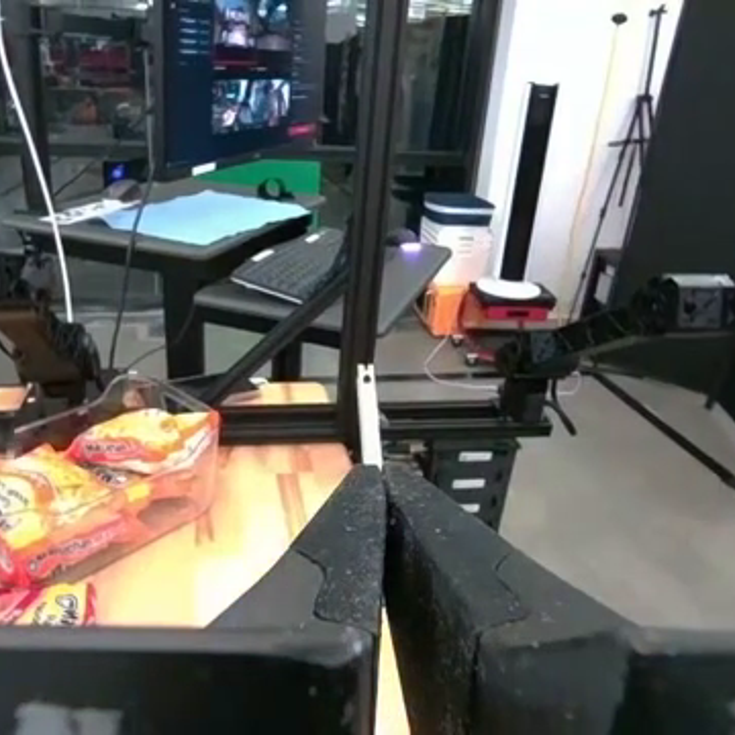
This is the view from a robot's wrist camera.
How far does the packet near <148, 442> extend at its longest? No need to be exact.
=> Looks like 13 centimetres.
